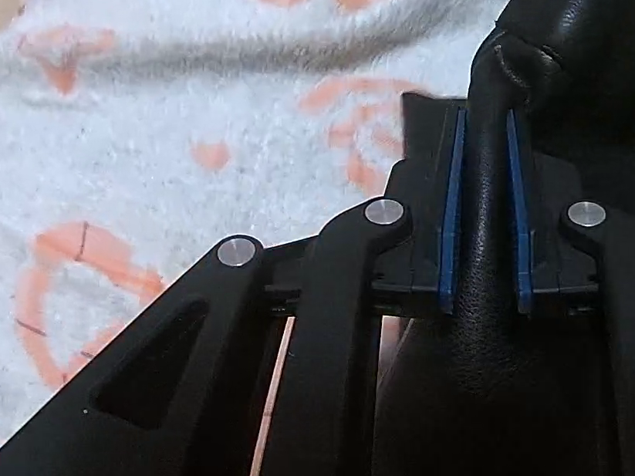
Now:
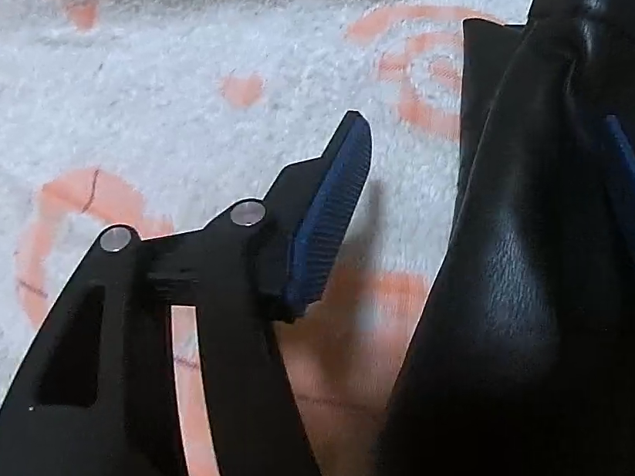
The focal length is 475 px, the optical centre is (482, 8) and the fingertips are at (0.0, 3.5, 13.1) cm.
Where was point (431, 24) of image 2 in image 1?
[374, 95]
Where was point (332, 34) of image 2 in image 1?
[288, 105]
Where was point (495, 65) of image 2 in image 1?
[431, 131]
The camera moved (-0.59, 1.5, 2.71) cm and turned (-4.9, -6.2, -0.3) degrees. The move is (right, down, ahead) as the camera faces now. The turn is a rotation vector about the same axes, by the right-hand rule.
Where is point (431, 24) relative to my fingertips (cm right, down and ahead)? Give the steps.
Match in image 1: (374, 95)
Lens distortion: too large to triangulate
Estimated depth ~ 18.6 cm
Right of the camera = (x - centre x) * depth / focal length = (431 - 482) * 18.6 / 475 = -2.0 cm
Down from the camera = (y - centre y) * depth / focal length = (24 - 8) * 18.6 / 475 = 0.6 cm
Offset = (right, down, depth) - fingertips = (-2.0, 0.6, 18.6) - (0.0, 3.5, 13.1) = (-2.0, -2.9, 5.5) cm
Between the fingers? no
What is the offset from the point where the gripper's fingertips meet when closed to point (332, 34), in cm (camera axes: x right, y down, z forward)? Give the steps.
Match in image 1: (288, 105)
Lens distortion: too large to triangulate
Estimated depth ~ 17.4 cm
Right of the camera ~ -5.7 cm
Down from the camera ~ 1.0 cm
Offset = (right, down, depth) - fingertips = (-5.7, 1.0, 17.4) - (0.0, 3.5, 13.1) = (-5.7, -2.5, 4.3) cm
Between the fingers? no
